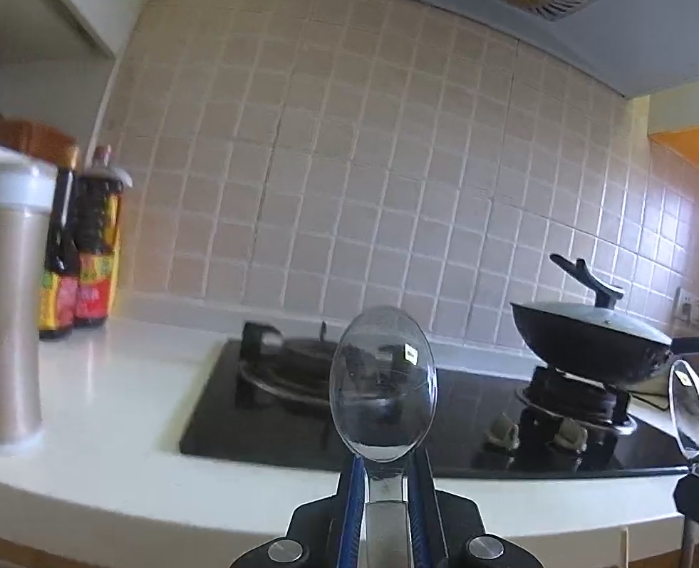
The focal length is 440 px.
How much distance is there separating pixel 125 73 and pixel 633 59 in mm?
1082

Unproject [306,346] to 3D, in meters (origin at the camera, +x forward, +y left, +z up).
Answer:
(0.572, 0.057, -0.081)

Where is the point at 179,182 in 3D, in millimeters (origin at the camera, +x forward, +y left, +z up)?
(775, 321, 200)

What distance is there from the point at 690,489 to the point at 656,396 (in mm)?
1066

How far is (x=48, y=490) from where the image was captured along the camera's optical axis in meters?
0.210

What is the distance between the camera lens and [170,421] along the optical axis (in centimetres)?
36.0

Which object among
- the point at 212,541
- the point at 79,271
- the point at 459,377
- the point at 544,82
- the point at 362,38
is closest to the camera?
the point at 212,541

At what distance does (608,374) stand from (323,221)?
56.4 cm

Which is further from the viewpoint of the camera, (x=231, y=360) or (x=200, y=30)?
(x=200, y=30)

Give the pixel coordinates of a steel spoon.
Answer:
(382, 385)

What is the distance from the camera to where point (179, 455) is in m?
0.303

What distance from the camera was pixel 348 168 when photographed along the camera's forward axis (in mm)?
827

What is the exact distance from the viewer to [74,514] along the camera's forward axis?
20.8cm

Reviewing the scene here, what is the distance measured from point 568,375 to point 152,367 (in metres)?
0.615

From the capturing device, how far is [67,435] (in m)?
0.286

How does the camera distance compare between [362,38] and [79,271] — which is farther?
[362,38]

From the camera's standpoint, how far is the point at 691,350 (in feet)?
1.454

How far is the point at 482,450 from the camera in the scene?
16.29 inches
